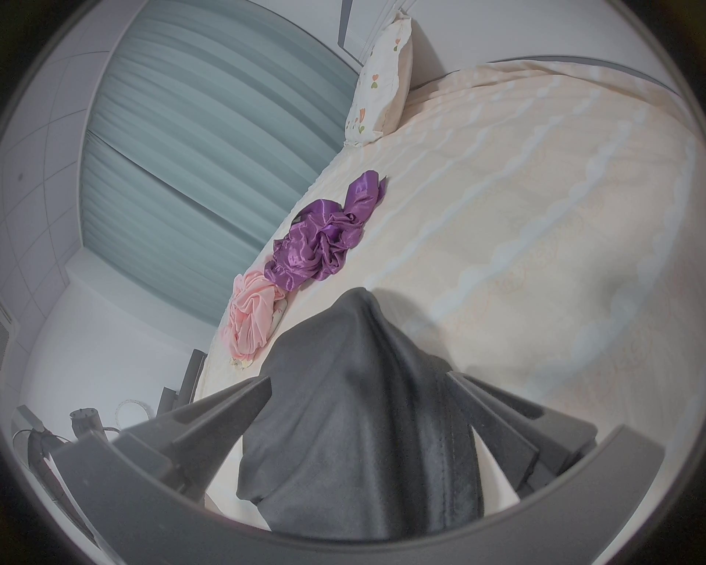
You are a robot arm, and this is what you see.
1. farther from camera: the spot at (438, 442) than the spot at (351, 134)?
No
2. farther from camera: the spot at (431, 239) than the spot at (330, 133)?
No
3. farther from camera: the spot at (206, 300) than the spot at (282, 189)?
Yes
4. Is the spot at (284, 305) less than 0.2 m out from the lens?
No
